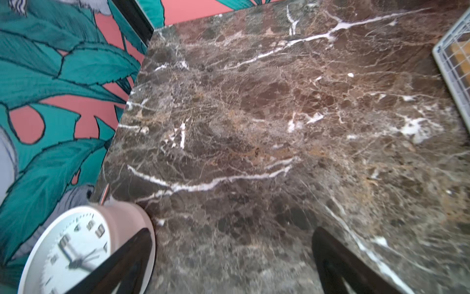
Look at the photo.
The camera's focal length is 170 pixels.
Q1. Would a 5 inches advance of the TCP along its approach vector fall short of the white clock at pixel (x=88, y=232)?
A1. no

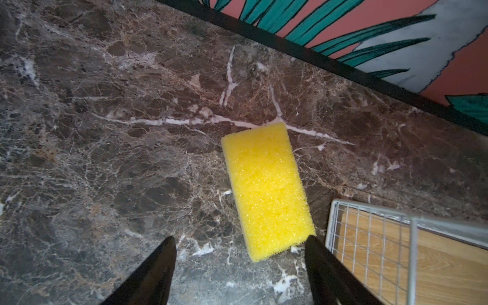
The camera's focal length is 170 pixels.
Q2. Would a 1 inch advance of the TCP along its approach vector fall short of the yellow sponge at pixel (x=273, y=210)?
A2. yes

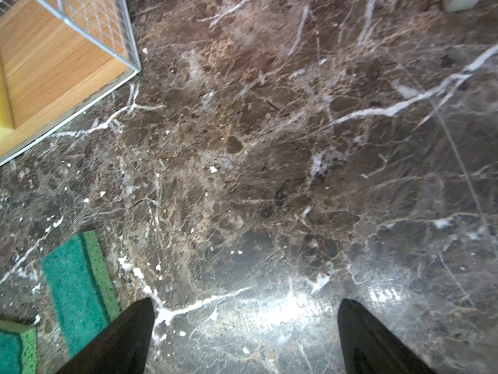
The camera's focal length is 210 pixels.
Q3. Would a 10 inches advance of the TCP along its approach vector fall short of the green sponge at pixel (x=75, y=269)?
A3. no

